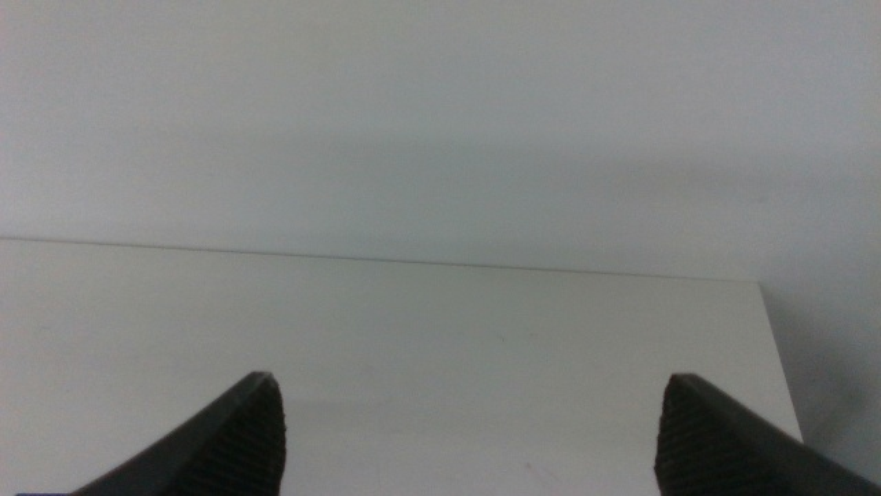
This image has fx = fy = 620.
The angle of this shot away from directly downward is 44 degrees.
